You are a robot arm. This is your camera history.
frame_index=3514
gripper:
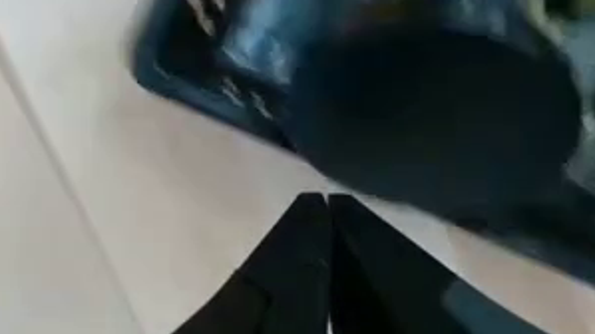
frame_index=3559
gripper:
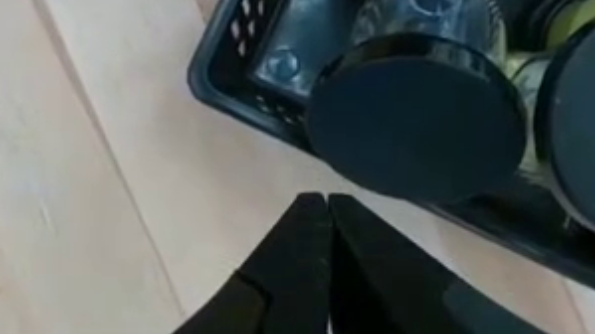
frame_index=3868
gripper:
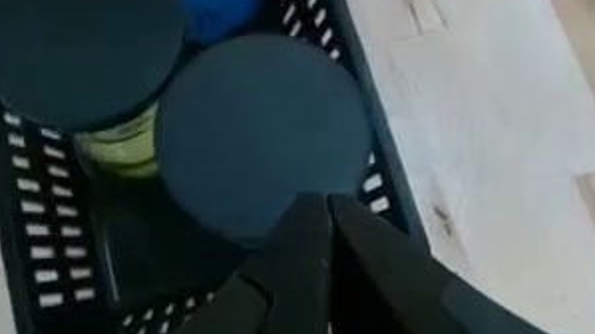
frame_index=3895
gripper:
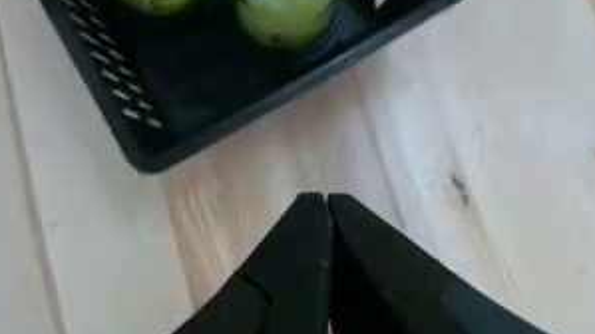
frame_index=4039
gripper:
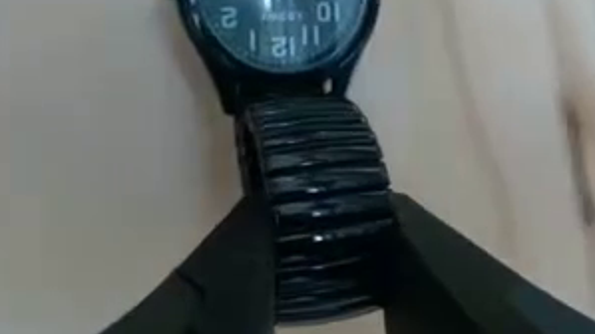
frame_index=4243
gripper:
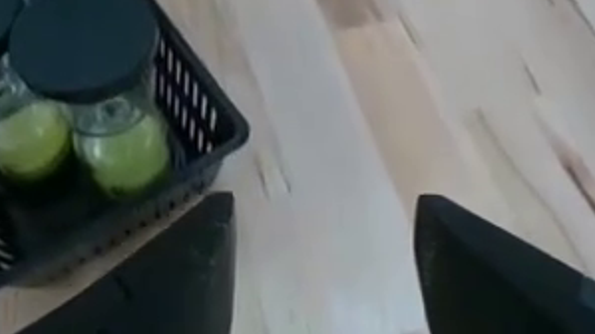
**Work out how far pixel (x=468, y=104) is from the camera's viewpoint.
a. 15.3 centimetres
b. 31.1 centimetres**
b. 31.1 centimetres

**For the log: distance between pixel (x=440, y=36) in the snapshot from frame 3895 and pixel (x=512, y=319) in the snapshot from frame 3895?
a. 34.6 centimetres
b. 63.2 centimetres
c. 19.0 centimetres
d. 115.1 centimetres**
c. 19.0 centimetres

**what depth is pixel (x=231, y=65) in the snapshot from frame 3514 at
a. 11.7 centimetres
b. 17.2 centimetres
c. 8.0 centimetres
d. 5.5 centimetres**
b. 17.2 centimetres

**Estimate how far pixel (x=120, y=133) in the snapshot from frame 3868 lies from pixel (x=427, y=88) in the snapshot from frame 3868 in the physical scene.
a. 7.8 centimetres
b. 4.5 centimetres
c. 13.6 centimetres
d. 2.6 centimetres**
c. 13.6 centimetres

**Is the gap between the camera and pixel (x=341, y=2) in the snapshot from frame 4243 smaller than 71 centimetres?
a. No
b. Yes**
b. Yes

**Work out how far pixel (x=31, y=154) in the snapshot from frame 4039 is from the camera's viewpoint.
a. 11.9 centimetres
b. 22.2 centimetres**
a. 11.9 centimetres

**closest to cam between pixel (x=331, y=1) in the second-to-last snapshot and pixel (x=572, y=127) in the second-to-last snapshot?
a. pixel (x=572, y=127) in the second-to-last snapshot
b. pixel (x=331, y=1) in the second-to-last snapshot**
b. pixel (x=331, y=1) in the second-to-last snapshot

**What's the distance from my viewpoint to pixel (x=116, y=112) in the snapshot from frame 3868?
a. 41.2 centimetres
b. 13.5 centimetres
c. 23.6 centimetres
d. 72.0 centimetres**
b. 13.5 centimetres

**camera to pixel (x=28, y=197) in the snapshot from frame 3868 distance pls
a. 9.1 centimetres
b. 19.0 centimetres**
b. 19.0 centimetres

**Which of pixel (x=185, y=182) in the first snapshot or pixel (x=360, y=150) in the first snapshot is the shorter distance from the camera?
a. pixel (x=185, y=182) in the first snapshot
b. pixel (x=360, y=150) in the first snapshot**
b. pixel (x=360, y=150) in the first snapshot

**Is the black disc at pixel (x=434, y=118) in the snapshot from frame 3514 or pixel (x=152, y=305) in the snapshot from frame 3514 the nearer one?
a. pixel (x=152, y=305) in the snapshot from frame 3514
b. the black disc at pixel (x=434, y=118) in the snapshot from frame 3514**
b. the black disc at pixel (x=434, y=118) in the snapshot from frame 3514

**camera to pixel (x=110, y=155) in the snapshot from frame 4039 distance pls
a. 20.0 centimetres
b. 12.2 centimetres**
b. 12.2 centimetres

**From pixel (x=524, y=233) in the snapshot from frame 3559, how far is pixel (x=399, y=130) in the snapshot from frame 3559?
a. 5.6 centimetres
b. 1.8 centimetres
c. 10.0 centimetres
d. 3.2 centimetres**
a. 5.6 centimetres

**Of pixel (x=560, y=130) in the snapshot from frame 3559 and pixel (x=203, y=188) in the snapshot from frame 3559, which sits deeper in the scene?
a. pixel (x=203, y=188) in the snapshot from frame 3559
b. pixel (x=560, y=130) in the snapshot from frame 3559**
a. pixel (x=203, y=188) in the snapshot from frame 3559

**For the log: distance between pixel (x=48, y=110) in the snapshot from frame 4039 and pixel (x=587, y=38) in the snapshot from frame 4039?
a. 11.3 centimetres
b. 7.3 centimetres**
a. 11.3 centimetres

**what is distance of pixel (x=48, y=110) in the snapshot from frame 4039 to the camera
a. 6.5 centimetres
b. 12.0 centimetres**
b. 12.0 centimetres

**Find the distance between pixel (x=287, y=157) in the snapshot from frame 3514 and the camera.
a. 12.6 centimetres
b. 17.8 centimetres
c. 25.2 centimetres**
b. 17.8 centimetres

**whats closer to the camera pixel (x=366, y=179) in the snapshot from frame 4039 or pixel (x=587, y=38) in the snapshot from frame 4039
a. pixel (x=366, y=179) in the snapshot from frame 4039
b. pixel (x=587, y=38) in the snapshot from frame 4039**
a. pixel (x=366, y=179) in the snapshot from frame 4039

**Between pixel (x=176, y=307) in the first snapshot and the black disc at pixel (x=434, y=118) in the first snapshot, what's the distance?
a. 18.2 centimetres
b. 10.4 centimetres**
b. 10.4 centimetres

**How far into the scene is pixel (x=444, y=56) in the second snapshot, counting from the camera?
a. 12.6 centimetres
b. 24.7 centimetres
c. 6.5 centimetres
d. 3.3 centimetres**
a. 12.6 centimetres

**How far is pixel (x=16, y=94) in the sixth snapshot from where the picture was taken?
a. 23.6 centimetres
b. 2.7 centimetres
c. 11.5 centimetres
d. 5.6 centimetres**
a. 23.6 centimetres

